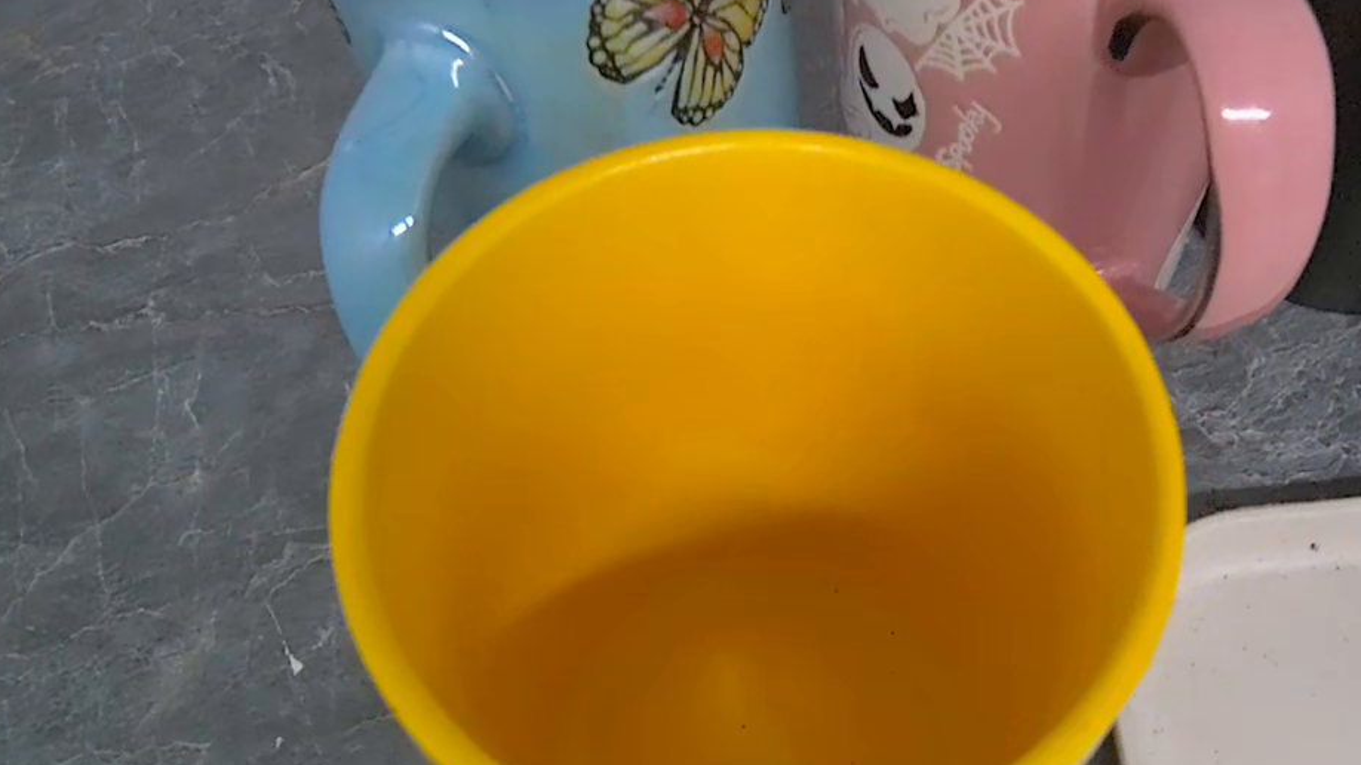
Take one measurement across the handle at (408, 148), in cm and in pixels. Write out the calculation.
Physical size: about 3.9 cm
Endpoints: (326, 271), (473, 53)
Size in pixels = sqrt((473 - 326)^2 + (271 - 53)^2) = 263 px
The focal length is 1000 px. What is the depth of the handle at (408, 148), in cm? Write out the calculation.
Distance = focal length * physical size / size in pixels = 1000 * 3.9 / 263 = 14.8 cm
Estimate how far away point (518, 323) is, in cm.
11.2
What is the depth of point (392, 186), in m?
0.15
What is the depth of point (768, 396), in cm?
13.5
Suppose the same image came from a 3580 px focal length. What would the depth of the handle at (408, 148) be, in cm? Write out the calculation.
Distance = focal length * physical size / size in pixels = 3580 * 3.9 / 263 = 53.1 cm
